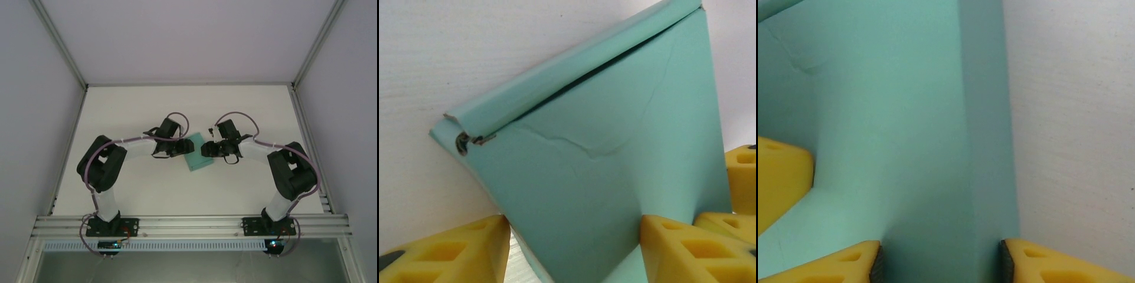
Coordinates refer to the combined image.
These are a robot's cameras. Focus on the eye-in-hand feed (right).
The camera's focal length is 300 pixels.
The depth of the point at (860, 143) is 10.1 cm.
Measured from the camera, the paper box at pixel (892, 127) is 9.4 cm away.
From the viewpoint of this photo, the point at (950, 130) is 8.5 cm away.
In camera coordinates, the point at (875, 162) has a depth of 9.7 cm.
